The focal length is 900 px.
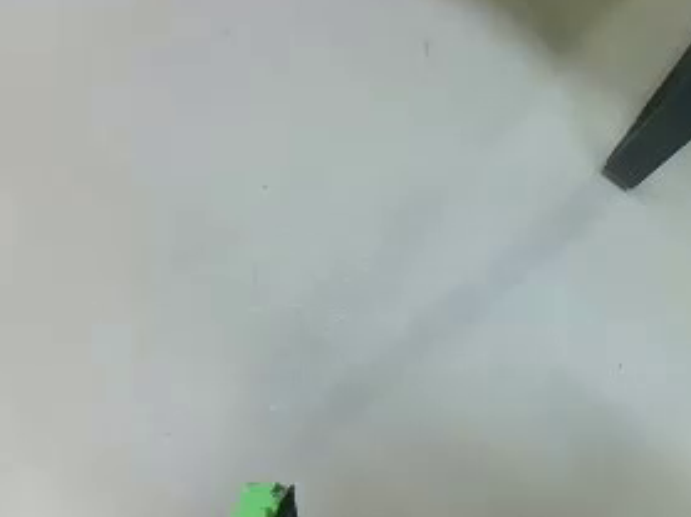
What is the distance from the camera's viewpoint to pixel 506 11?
0.27 meters

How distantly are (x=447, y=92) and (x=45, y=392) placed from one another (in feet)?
0.49

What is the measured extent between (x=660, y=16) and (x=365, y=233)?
0.12 metres

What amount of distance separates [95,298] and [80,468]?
0.167 feet

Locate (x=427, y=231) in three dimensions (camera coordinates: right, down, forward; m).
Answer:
(0.024, -0.008, 0.260)

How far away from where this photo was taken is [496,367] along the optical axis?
0.25 m

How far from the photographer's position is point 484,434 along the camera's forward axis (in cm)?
25.2

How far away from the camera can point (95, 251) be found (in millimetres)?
263

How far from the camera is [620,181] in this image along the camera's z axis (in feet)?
0.84

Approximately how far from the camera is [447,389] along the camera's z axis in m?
0.25

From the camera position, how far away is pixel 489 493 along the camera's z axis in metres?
0.25

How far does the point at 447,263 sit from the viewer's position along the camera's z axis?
259 millimetres

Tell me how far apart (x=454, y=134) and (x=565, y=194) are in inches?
1.49

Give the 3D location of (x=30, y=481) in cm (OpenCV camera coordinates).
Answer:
(-9.7, 6.7, 25.5)

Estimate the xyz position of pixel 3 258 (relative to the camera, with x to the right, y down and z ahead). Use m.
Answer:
(-0.106, 0.001, 0.264)

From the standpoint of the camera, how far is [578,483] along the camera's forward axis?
0.817ft

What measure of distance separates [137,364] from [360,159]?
3.52 inches

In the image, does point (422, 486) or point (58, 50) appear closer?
point (422, 486)

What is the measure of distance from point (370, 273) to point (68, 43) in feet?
0.40
